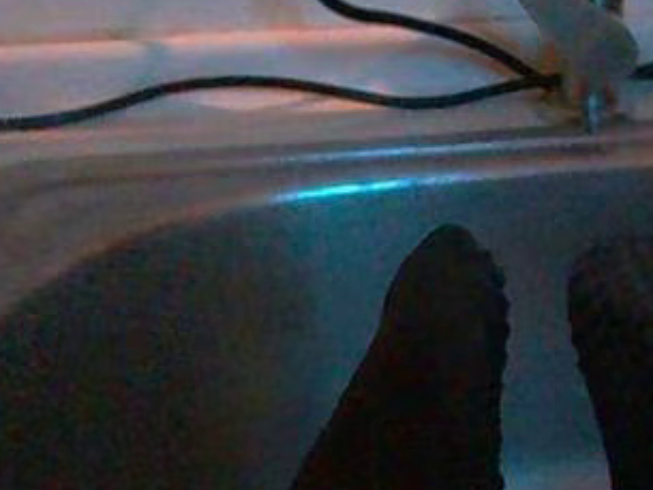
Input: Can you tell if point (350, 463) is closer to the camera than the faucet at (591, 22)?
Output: yes
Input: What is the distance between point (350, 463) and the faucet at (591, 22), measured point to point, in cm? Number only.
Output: 29.7
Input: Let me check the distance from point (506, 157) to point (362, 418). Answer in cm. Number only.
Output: 29.2
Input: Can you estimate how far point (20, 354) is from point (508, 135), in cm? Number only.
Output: 20.4
